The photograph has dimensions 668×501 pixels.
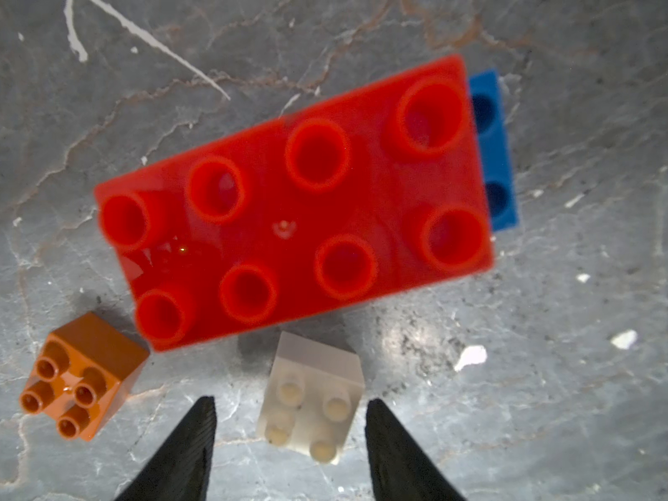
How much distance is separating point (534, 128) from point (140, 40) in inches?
5.23

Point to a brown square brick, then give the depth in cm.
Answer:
[81,378], 9.0 cm

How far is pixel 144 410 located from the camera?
0.11 m

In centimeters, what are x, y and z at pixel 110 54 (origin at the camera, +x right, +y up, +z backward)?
(-7.7, 6.3, -8.7)

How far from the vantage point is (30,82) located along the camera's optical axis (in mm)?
86

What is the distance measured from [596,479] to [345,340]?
0.11m

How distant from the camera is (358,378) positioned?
0.322ft

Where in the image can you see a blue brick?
[495, 151]

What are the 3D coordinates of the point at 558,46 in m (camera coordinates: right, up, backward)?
(0.067, 0.058, -0.096)

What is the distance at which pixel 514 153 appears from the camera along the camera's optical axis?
3.99 inches

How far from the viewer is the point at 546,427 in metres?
0.12

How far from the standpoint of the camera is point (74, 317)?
0.10 meters

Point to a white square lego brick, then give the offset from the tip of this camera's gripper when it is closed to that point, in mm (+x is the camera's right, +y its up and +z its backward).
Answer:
(313, 398), offset (6, 4, -1)

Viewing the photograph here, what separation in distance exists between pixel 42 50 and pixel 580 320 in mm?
210

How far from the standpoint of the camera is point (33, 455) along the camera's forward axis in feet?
0.37

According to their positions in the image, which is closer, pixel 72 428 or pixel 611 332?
pixel 72 428

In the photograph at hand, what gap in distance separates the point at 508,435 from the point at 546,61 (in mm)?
124

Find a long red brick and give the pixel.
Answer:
(297, 208)

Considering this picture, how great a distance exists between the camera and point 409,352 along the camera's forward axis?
0.369ft
